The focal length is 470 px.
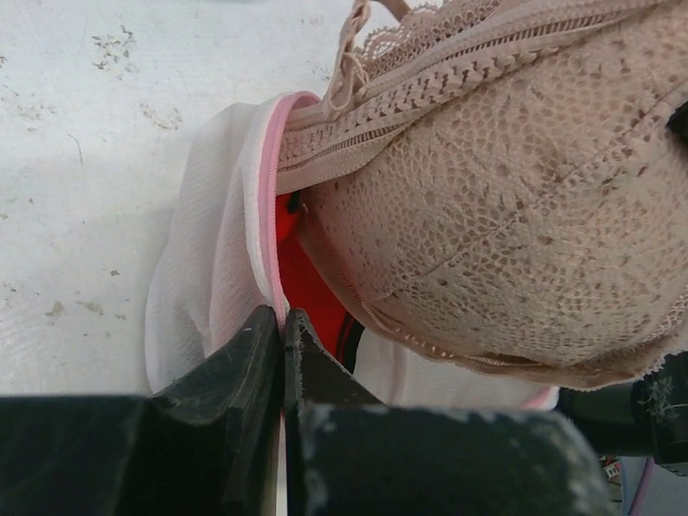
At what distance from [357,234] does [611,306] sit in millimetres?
73

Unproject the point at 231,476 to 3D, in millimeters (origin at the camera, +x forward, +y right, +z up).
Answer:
(59, -15, -28)

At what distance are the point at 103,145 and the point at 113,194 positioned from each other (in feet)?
0.093

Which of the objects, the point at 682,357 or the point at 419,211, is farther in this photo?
the point at 682,357

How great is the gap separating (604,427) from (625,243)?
35.0 cm

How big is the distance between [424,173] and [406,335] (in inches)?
2.36

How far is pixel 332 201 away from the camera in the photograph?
155 millimetres

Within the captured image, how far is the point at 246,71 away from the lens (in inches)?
12.78

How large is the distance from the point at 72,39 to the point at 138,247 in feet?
0.414

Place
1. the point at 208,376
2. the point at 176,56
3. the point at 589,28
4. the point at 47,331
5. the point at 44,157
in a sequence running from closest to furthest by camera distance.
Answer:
the point at 208,376
the point at 589,28
the point at 47,331
the point at 44,157
the point at 176,56

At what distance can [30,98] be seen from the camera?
223 millimetres

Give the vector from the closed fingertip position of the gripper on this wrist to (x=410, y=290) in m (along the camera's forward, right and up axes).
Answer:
(-0.001, 0.040, 0.009)

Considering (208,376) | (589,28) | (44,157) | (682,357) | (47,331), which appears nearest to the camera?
(208,376)

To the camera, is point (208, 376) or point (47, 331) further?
point (47, 331)

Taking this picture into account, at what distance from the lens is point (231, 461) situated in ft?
0.191

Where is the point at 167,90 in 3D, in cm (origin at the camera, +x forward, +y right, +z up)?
(27.8, -10.9, 10.3)

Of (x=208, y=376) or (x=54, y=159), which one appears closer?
(x=208, y=376)

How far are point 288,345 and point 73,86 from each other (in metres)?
0.219

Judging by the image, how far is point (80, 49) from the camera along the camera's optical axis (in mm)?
248

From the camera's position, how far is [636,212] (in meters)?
0.118

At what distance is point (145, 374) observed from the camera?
0.221 metres

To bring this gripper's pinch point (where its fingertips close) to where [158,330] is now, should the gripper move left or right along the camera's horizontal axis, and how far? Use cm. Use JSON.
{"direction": "left", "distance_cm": 6.6}

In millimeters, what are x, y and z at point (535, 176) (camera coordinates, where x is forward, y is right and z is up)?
(116, 46, 19)

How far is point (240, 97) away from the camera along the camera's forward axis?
1.028ft

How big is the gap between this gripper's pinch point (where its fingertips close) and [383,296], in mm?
34

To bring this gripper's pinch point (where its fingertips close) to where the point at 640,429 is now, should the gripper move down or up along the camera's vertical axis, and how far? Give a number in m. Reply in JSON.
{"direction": "down", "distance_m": 0.117}

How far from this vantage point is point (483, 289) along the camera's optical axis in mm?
134
